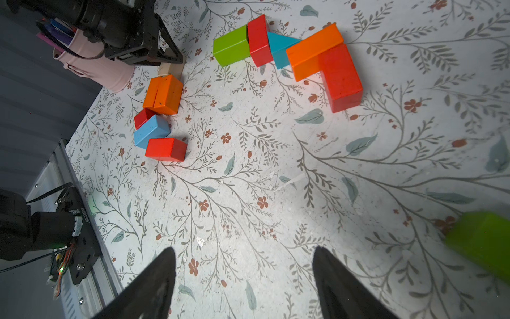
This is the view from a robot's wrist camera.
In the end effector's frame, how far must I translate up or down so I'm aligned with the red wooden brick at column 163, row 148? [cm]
down: 2.6
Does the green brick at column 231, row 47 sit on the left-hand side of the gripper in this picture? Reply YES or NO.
YES
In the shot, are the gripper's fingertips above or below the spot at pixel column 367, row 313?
above
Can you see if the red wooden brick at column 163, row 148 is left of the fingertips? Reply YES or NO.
YES
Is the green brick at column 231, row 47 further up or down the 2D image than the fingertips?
up
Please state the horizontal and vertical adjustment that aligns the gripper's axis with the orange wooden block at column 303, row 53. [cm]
right: 6.6, up: 9.5
